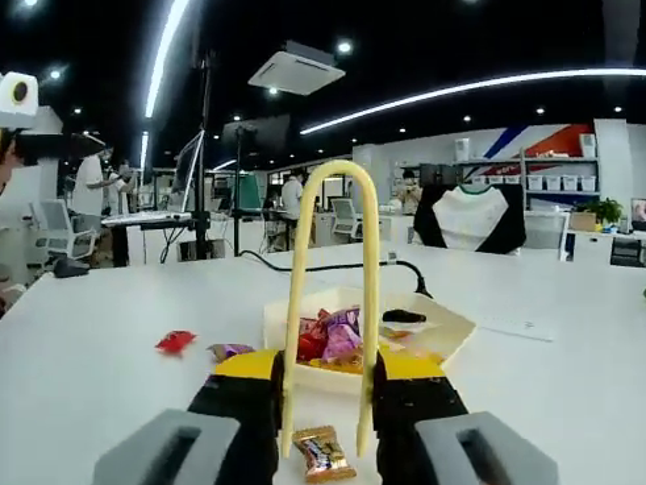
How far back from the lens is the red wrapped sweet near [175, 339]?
It's about 9.2 inches away.

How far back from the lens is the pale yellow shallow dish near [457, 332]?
It's about 9.5 inches away.

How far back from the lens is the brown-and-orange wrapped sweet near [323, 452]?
It's about 4.7 inches away.

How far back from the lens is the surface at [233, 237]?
It's about 83.7 inches away.

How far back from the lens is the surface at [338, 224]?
It's about 158.3 inches away.

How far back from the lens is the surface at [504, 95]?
It's about 129.0 inches away.

